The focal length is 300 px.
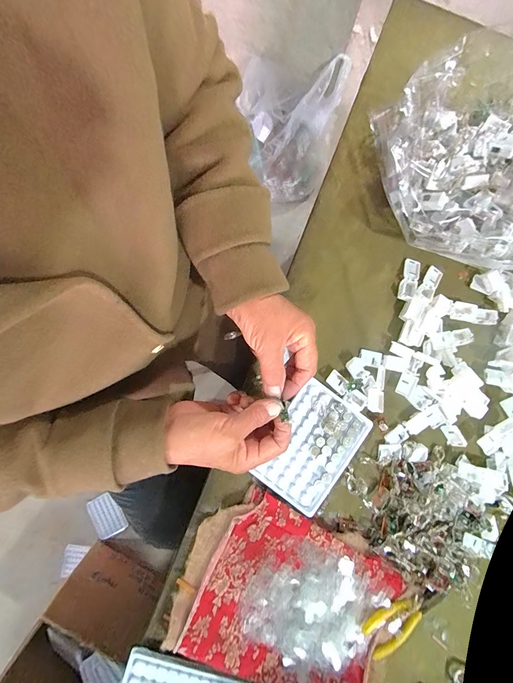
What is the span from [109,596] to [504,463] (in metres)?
0.95

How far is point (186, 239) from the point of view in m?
0.28

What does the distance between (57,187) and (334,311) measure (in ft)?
1.00

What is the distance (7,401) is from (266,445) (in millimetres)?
207

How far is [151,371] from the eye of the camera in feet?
1.17

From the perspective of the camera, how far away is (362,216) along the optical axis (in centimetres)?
39.7

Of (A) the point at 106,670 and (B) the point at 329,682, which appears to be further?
(A) the point at 106,670

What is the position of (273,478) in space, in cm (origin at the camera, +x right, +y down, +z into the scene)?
(2.0, 15.7, 34.6)

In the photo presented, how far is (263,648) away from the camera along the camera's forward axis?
31.3 centimetres

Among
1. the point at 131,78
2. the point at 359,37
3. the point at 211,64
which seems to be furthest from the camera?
the point at 359,37

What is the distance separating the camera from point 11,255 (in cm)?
15.8

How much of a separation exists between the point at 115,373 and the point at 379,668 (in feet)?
1.34

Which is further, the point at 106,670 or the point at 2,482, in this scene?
the point at 106,670

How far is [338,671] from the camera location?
1.010ft

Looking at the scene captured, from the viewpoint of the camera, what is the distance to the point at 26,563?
1093 millimetres

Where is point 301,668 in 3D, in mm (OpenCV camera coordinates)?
(47, 336, 311)

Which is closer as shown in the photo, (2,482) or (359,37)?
(2,482)

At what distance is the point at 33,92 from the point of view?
14.4cm

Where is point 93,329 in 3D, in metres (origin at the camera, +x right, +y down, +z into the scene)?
(-0.128, -0.009, 0.238)

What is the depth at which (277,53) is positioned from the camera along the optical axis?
92.6 cm

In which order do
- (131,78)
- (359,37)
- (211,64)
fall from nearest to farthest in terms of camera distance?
(131,78) < (211,64) < (359,37)

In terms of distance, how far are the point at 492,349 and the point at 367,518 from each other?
263mm

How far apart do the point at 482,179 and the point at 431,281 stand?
0.389 ft
